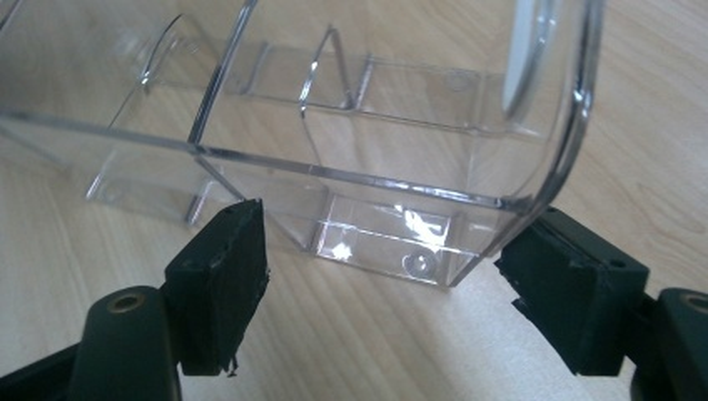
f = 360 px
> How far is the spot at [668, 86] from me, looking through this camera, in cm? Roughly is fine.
22 centimetres
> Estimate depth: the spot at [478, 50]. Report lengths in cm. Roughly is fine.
25 centimetres
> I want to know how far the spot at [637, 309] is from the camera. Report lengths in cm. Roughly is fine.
7 centimetres
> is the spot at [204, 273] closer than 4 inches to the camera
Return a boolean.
True
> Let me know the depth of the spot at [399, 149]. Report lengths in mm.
223 millimetres
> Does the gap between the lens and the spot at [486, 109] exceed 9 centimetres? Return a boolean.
True
